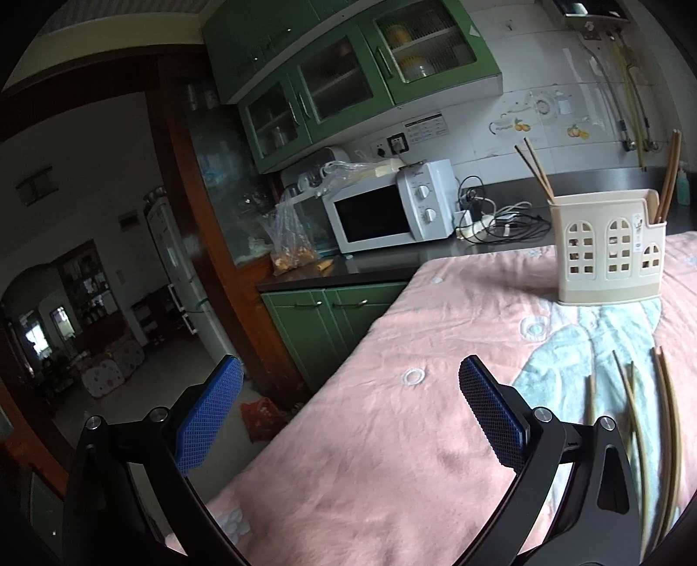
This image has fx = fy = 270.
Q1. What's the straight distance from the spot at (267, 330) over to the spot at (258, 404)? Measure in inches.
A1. 19

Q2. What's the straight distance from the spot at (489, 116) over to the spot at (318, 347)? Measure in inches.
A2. 47

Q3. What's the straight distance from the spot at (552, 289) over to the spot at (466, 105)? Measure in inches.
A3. 35

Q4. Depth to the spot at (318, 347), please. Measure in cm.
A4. 109

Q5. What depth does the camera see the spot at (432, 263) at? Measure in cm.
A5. 61

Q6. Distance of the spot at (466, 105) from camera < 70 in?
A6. Yes.

